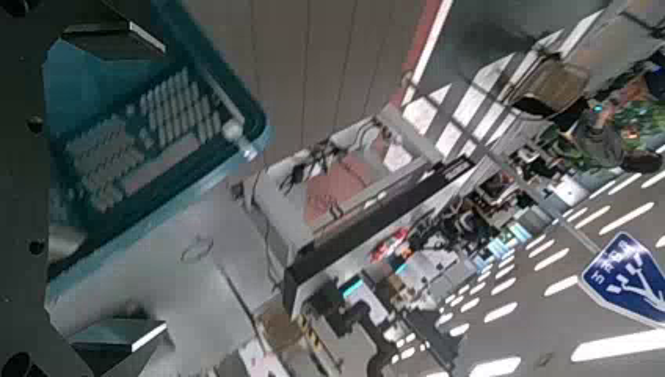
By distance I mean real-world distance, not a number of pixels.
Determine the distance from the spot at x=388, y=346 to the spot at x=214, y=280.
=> Approx. 1.90 m.
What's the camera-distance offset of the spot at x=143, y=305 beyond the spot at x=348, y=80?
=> Approx. 1.91 m.
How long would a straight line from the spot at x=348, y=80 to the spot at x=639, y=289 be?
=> Approx. 1.87 m.
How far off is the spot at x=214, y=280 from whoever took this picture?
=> Approx. 3.00 m.
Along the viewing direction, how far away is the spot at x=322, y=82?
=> Approx. 0.59 m.
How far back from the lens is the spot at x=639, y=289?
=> Approx. 1.62 m.
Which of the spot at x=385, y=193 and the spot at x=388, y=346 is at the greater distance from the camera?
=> The spot at x=385, y=193.
